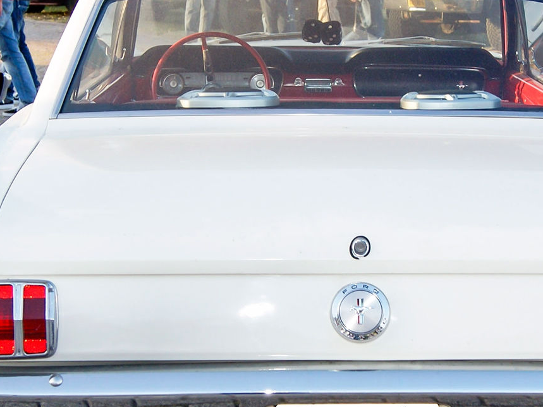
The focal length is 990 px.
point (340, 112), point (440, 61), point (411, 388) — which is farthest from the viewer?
point (440, 61)

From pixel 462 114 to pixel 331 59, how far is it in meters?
0.97

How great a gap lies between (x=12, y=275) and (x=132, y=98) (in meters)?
1.28

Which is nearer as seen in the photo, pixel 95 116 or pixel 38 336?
pixel 38 336

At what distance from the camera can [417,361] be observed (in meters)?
2.23

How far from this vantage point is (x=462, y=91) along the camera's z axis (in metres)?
3.21

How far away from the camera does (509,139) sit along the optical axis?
9.02ft

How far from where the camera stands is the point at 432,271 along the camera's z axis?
2180 mm

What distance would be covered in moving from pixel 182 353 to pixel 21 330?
0.36 metres

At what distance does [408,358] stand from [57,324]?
0.79m

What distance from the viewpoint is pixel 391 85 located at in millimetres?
3502

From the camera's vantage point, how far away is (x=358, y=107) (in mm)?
3125

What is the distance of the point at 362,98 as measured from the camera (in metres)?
3.39

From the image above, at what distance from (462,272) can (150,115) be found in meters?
1.21

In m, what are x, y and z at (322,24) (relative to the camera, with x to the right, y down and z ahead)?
(0.20, -0.69, 3.84)

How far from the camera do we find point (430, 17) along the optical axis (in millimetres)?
3652

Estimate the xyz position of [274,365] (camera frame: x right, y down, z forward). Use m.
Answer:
(0.01, 0.37, 2.24)

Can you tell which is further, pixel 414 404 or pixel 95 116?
pixel 95 116

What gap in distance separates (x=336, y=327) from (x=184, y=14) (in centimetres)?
176

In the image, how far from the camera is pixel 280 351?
7.29 feet

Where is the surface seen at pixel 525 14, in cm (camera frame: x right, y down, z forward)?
(92, -69, 355)

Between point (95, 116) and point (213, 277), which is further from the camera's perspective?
point (95, 116)

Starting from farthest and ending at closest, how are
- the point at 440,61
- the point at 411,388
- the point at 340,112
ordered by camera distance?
the point at 440,61 → the point at 340,112 → the point at 411,388
